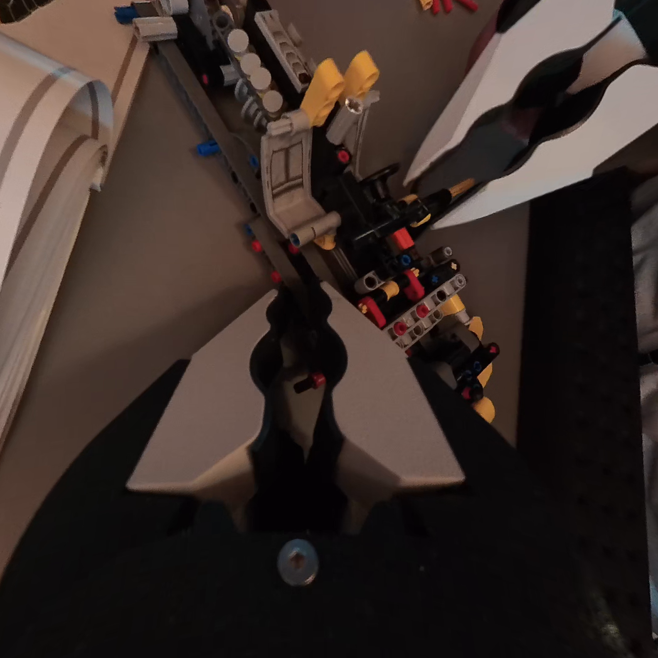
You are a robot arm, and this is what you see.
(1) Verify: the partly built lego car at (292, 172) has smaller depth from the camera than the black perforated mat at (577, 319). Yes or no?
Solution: Yes
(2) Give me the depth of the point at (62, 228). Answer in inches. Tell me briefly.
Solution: Along the camera's viewing axis, the point at (62, 228) is 4 in out.
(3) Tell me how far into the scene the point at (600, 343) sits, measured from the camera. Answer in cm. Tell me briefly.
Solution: The point at (600, 343) sits 24 cm from the camera.
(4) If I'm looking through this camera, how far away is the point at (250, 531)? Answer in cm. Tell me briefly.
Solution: The point at (250, 531) appears at a camera distance of 13 cm.
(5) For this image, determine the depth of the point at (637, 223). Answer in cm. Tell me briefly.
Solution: From the viewpoint of this photo, the point at (637, 223) is 31 cm away.
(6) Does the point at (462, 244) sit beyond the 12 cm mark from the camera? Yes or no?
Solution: Yes
